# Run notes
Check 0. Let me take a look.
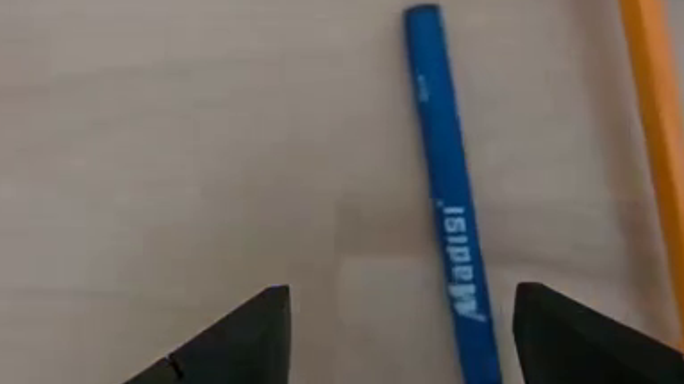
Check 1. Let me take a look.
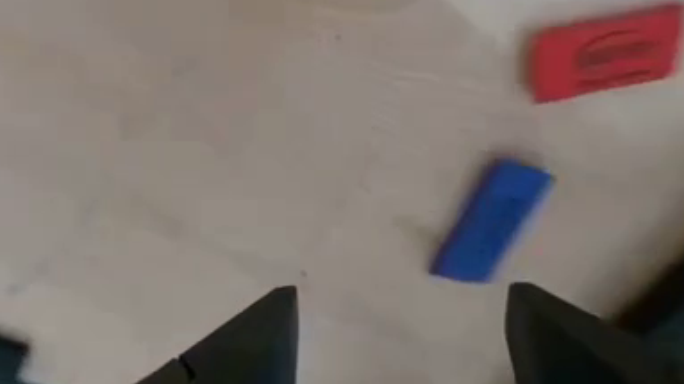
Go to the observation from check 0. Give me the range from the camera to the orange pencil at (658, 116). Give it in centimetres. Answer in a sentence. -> From the lens, the orange pencil at (658, 116) is about 11.1 cm away.
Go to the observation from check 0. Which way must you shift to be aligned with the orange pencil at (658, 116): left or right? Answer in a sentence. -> Aligning the TCP with the orange pencil at (658, 116) requires a shift to the right.
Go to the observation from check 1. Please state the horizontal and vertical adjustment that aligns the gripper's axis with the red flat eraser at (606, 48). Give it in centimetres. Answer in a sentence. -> The alignment correction needed for the red flat eraser at (606, 48) in the end effector's frame is 6.8 cm to the right and 4.0 cm up.
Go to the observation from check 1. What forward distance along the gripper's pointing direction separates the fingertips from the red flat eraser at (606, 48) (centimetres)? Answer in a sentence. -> Along where the gripper points, the separation between its tips and the red flat eraser at (606, 48) is 8.3 cm.
